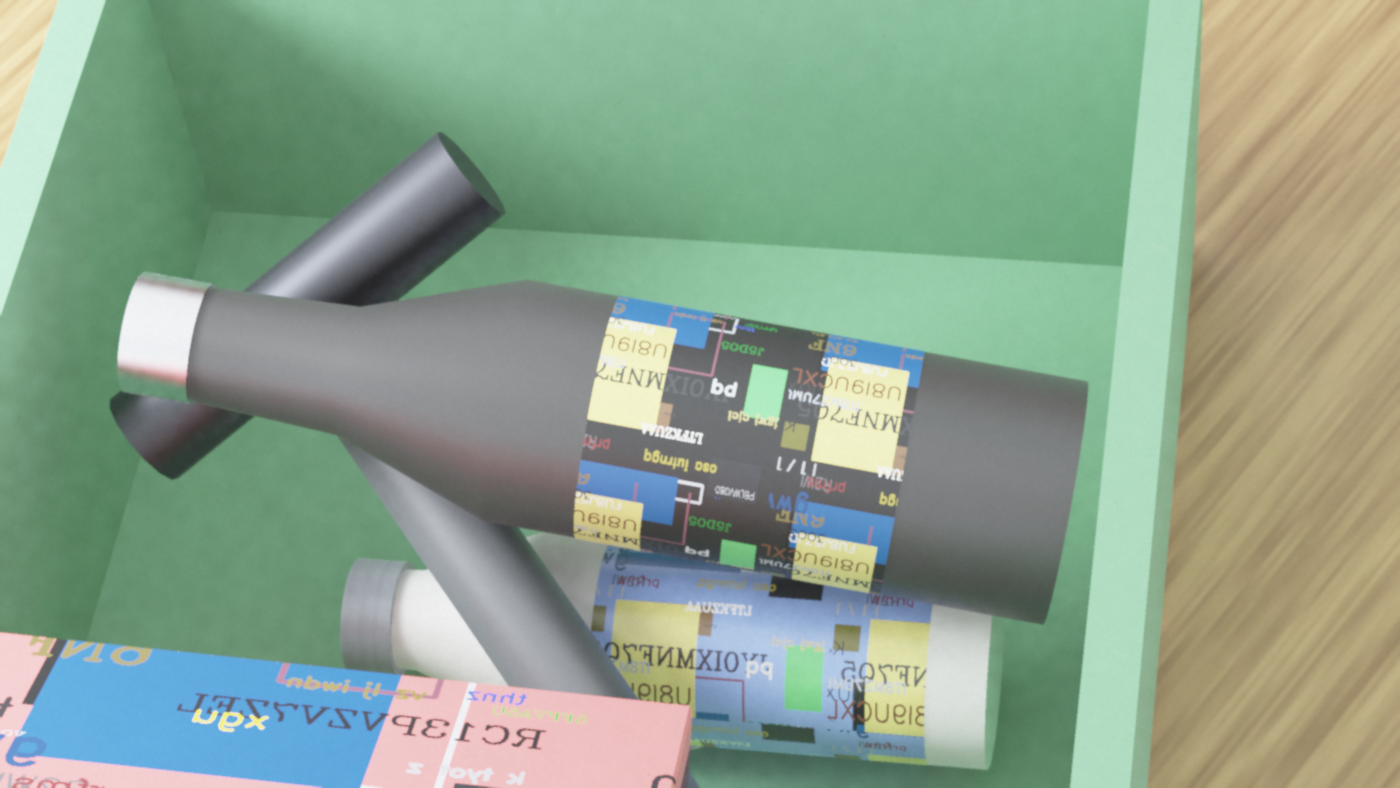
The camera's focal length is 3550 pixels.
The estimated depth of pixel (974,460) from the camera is 0.83 metres.
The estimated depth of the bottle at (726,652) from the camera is 0.88 metres.
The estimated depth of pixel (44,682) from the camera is 0.81 metres.
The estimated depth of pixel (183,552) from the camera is 0.98 metres.
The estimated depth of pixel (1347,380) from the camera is 0.98 metres.
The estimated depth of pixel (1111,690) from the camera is 0.79 metres.
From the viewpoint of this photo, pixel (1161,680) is 0.93 metres away.
